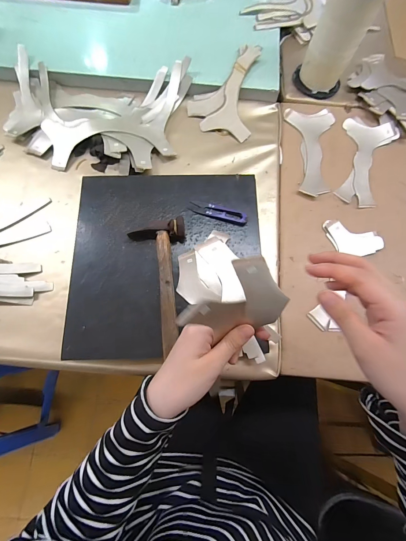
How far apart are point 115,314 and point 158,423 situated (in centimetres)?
20.0

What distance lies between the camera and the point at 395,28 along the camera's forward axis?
24.42 inches

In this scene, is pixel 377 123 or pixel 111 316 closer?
pixel 111 316

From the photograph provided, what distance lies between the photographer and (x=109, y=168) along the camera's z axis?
0.49 m

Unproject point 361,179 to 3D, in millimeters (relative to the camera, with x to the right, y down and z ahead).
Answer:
(293, -169, 505)

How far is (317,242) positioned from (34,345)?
19.02 inches

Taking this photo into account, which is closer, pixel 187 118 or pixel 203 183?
pixel 203 183

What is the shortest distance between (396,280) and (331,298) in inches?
12.32

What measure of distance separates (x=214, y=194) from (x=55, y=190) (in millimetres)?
279

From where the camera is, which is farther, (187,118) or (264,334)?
(187,118)

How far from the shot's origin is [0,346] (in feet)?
1.36

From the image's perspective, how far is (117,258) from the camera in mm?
431

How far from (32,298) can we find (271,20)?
0.70 meters

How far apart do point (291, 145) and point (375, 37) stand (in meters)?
0.35

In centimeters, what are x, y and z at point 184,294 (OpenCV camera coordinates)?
(-2.9, 3.6, 41.5)

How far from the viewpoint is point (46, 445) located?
1.02 metres

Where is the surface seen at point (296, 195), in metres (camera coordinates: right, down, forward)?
(0.170, -0.135, 0.494)

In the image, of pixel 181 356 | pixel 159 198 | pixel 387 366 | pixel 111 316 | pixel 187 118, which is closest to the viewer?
pixel 387 366

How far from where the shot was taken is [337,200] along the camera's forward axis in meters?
0.49

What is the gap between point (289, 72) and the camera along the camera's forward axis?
562 mm

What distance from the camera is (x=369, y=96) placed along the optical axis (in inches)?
21.05

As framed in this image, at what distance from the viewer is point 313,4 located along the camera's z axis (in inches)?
22.58

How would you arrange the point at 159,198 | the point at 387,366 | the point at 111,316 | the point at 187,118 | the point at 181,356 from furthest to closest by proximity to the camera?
the point at 187,118 → the point at 159,198 → the point at 111,316 → the point at 181,356 → the point at 387,366
